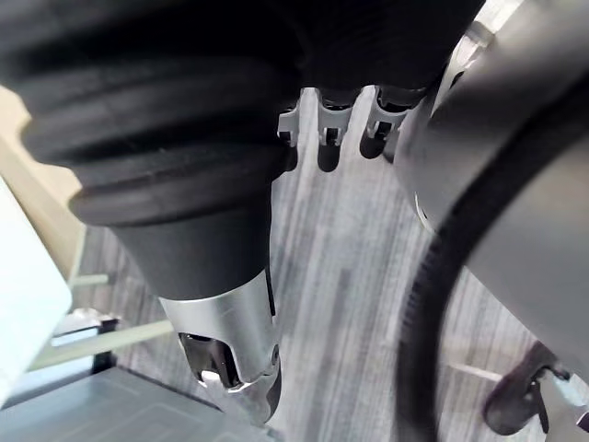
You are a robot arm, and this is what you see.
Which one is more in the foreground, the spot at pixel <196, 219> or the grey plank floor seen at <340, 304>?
the spot at pixel <196, 219>
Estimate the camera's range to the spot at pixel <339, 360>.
59 cm
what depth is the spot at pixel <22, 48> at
4 cm
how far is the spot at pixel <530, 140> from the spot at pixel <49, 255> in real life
36 cm
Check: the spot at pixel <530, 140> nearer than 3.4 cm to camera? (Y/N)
N
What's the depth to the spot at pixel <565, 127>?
7 cm
